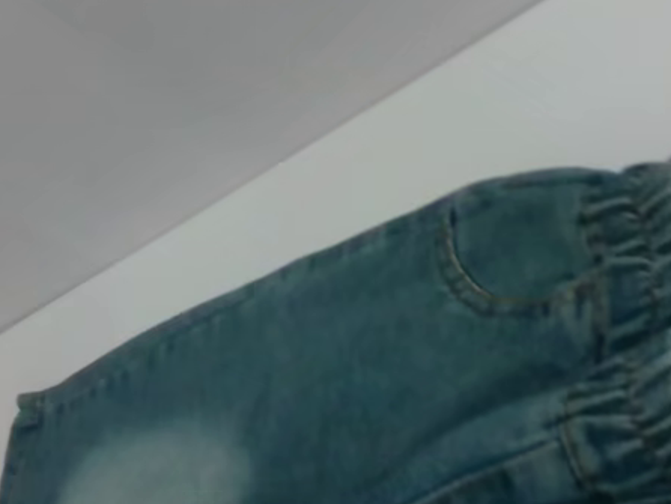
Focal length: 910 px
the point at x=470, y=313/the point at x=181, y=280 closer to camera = The point at x=470, y=313
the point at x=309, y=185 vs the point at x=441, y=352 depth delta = 158 millimeters
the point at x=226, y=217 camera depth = 604 millimeters
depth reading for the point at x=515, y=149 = 436 millimeters
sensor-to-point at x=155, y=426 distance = 531 millimeters
